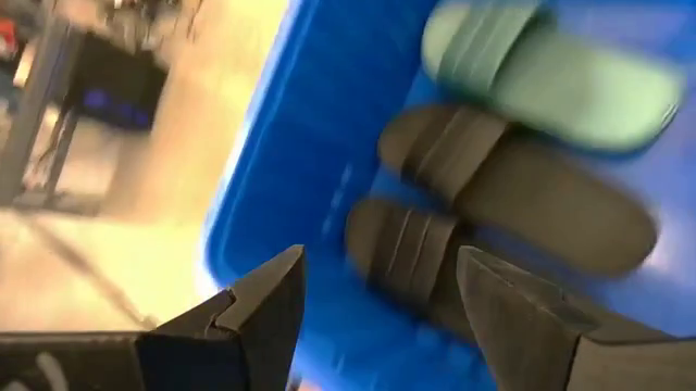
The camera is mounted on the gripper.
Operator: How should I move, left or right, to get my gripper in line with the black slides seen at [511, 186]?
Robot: right
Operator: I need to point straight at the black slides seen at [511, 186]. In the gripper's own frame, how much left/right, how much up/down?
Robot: 5.7 inches to the right, then 1.9 inches down
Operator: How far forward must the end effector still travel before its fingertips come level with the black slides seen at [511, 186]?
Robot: 8.9 inches
